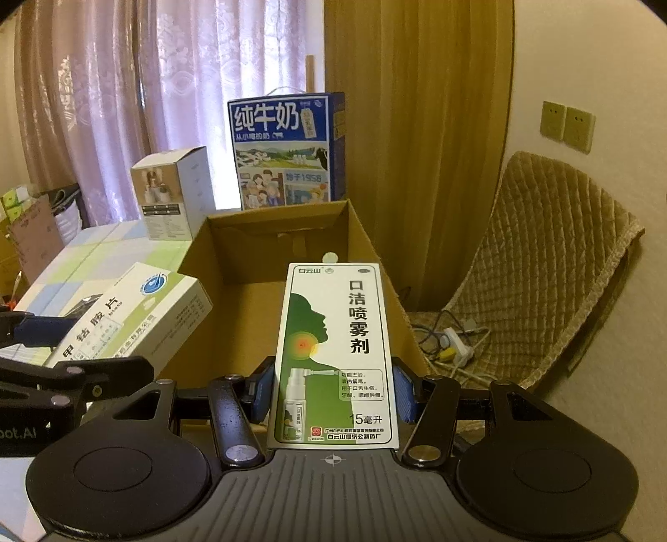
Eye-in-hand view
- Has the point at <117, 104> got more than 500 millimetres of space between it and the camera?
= yes
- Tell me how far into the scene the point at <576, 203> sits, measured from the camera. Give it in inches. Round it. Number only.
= 17
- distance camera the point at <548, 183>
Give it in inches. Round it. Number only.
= 20
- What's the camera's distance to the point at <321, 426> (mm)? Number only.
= 105
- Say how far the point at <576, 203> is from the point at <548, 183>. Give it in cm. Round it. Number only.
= 9
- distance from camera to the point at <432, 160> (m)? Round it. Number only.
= 0.71
